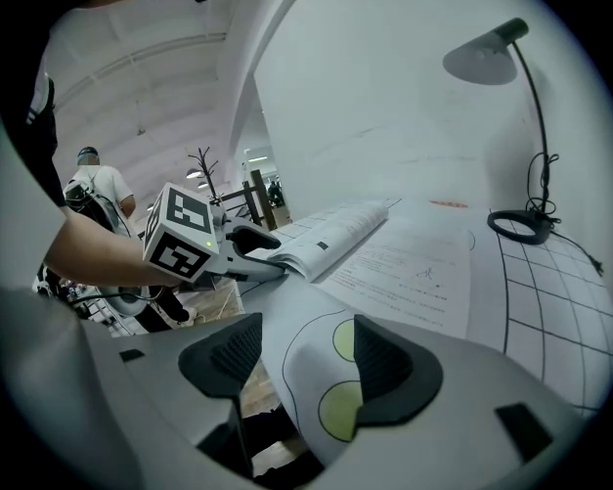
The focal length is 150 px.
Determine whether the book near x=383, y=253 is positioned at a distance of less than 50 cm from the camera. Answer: yep
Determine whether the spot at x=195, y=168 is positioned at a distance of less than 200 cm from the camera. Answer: nope
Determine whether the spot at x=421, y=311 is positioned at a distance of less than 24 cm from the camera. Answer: yep
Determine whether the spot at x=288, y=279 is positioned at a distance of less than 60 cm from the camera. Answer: yep
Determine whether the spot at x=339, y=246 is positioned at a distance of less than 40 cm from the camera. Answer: yep
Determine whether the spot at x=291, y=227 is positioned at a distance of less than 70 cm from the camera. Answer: yep
